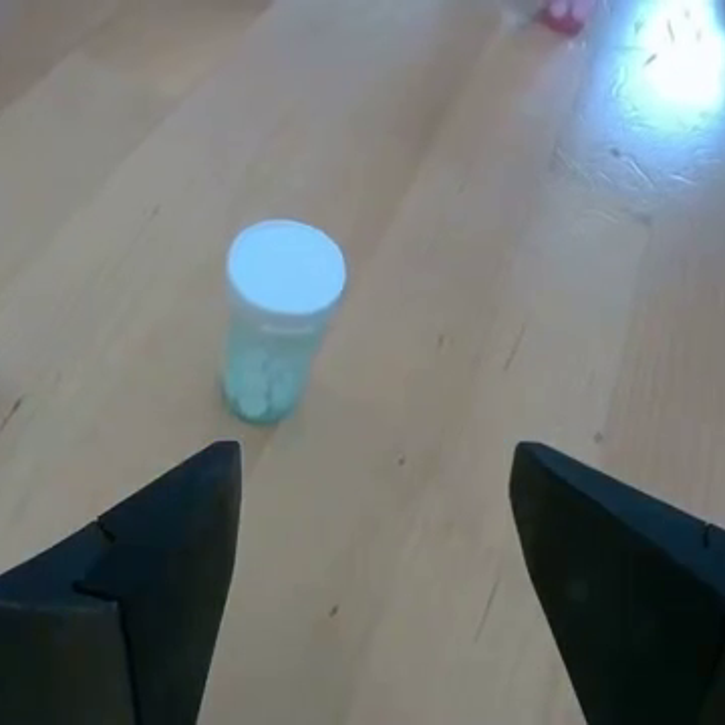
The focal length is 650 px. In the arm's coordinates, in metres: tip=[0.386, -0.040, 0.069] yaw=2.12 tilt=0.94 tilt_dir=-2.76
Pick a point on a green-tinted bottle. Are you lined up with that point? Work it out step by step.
Green-tinted bottle: at (276, 319)
Where the gripper would land if lowered vertically: (294, 589)
Offset right in the picture ≈ -0.016 m
Offset up in the picture ≈ 0.040 m
Picture right, in the arm's axes = (cos(yaw), sin(yaw)) = (cos(2.12), sin(2.12)) = (-0.522, 0.853)
Picture up, in the arm's axes = (-sin(yaw), cos(yaw)) = (-0.853, -0.522)
Move = offset right × picture right + offset up × picture up = -0.016 × (-0.522, 0.853) + 0.040 × (-0.853, -0.522) = (-0.026, -0.035) m
New position = tip + move = (0.386, -0.040) + (-0.026, -0.035) = (0.360, -0.075) m
Distance to move = √((-0.026)² + (-0.035)²) = 0.044 m
Lined up (within 0.02 m)? 0.044 ≥ 0.02, so no
